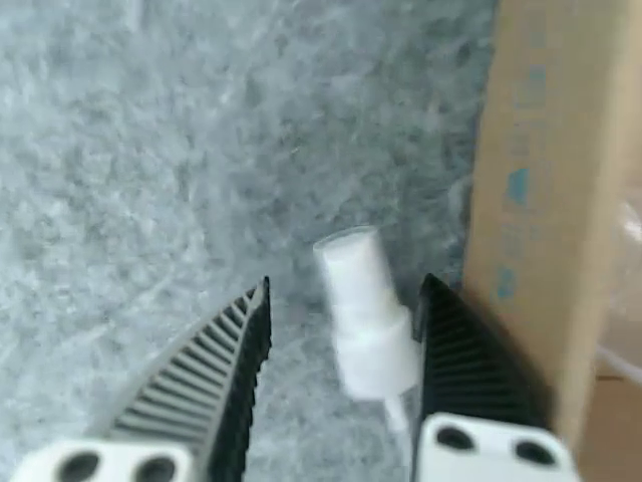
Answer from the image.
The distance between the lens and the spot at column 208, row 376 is 9 centimeters.
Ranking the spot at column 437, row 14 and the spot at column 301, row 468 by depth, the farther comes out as the spot at column 301, row 468.
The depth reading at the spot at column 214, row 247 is 13 centimeters.
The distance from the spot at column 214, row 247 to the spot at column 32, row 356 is 7 centimeters.
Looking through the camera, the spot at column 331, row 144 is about 13 centimeters away.
